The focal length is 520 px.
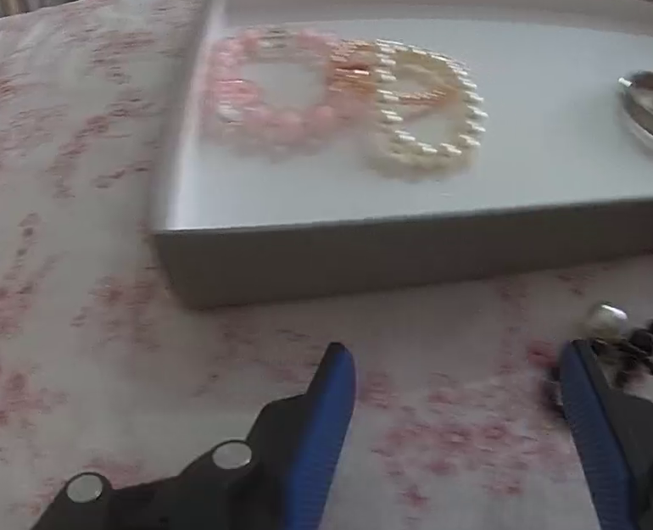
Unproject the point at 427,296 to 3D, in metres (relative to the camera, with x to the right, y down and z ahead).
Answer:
(0.032, 0.010, 0.162)

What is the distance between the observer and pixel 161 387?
5.71 inches

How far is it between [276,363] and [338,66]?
0.421ft

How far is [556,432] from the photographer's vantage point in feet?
0.432

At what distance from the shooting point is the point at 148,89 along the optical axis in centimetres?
23.8

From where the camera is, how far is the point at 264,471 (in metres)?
0.082

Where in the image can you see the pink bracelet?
(265,92)

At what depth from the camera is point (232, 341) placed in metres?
0.154

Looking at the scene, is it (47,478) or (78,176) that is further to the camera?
(78,176)

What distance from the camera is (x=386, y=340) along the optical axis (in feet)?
0.503

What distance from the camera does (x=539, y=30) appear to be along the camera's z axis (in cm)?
27.3

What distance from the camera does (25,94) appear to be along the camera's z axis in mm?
242

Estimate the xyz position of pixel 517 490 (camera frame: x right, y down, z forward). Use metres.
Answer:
(0.047, 0.061, 0.122)

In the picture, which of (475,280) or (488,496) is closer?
(488,496)

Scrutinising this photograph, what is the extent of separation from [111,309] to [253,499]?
0.104 meters

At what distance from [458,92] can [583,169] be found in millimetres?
66

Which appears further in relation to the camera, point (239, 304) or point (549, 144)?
point (549, 144)

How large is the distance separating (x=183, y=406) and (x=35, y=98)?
19.7 cm
